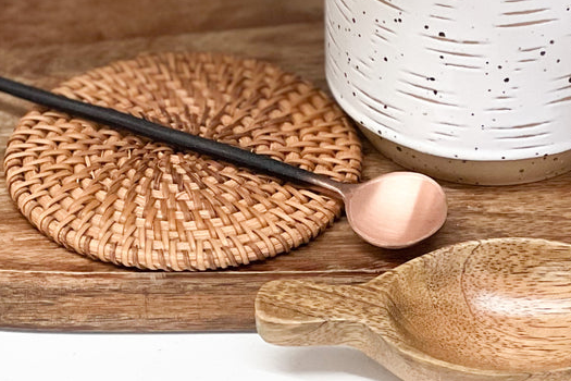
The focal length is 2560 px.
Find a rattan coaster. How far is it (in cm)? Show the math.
Pixel: (180, 184)
Endpoints: (7, 179), (359, 150)
Size in pixels = sqrt((359 - 7)**2 + (179 - 150)**2) = 353 px
Actual size ~ 10.4 cm
Distance = focal length * actual size / size in pixels = 2560 * 10.4 / 353 = 75.4 cm
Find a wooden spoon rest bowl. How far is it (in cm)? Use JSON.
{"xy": [481, 320], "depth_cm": 70.2}
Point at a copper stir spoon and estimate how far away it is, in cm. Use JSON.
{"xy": [364, 201], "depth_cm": 73.4}
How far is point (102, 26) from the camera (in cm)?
83.1
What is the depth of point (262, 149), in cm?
75.7
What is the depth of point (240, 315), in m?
0.72
